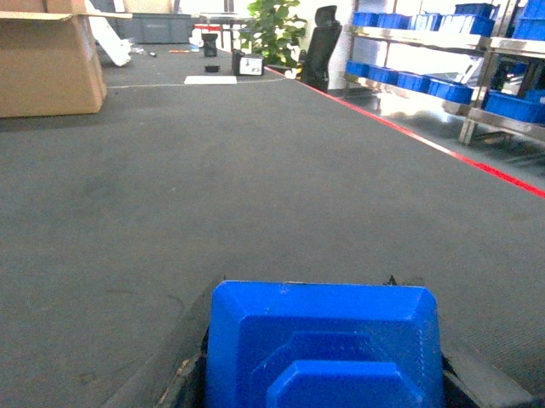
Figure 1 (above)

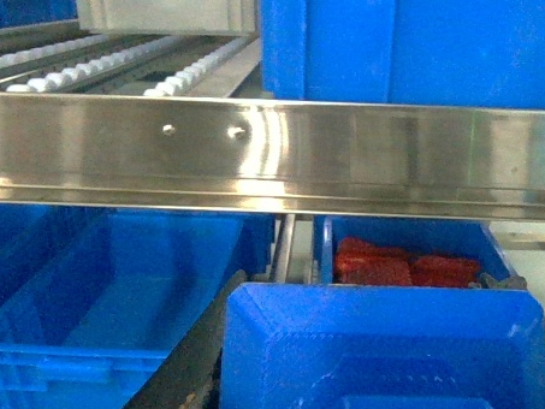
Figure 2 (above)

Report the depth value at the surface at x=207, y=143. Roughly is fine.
0.40 metres.
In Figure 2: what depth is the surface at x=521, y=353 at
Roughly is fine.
0.06 metres.
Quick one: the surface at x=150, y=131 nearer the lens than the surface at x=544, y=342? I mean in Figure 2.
No.
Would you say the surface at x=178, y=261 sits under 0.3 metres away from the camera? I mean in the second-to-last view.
No.
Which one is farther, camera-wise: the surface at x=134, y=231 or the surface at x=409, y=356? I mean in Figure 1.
The surface at x=134, y=231.
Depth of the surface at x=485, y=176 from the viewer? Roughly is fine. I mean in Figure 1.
0.71 metres.
